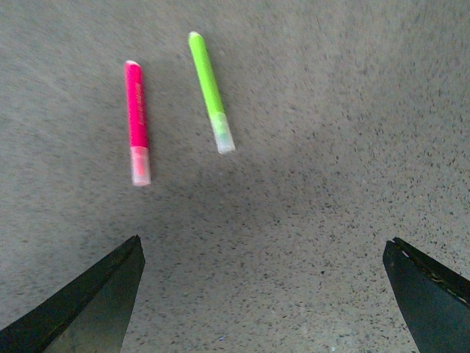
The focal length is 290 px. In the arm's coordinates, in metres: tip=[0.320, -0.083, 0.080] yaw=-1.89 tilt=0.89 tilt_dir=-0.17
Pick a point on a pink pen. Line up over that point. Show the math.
Pink pen: at (133, 71)
Going straight down, the gripper lands at: (275, 270)
Error right in the picture ≈ -0.139 m
Error up in the picture ≈ 0.195 m
Picture right, in the arm's axes = (cos(yaw), sin(yaw)) = (cos(-1.89), sin(-1.89)) = (-0.314, -0.949)
Picture up, in the arm's axes = (-sin(yaw), cos(yaw)) = (0.949, -0.314)
Move = error right * picture right + error up * picture up = -0.139 * (-0.314, -0.949) + 0.195 * (0.949, -0.314) = (0.229, 0.071) m
Target = tip + move = (0.320, -0.083) + (0.229, 0.071) = (0.549, -0.012) m
Length of the move = sqrt(0.229^2 + 0.071^2) = 0.240 m
Lined up before the move (within 0.02 m)? 0.240 >= 0.02, so no
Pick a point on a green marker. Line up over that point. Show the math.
Green marker: at (216, 112)
Going straight down, the gripper lands at: (275, 270)
Error right in the picture ≈ -0.050 m
Error up in the picture ≈ 0.141 m
Picture right, in the arm's axes = (cos(yaw), sin(yaw)) = (cos(-1.89), sin(-1.89)) = (-0.314, -0.949)
Picture up, in the arm's axes = (-sin(yaw), cos(yaw)) = (0.949, -0.314)
Move = error right * picture right + error up * picture up = -0.050 * (-0.314, -0.949) + 0.141 * (0.949, -0.314) = (0.150, 0.003) m
Target = tip + move = (0.320, -0.083) + (0.150, 0.003) = (0.470, -0.080) m
Length of the move = sqrt(0.150^2 + 0.003^2) = 0.150 m
Lined up before the move (within 0.02 m)? 0.150 >= 0.02, so no
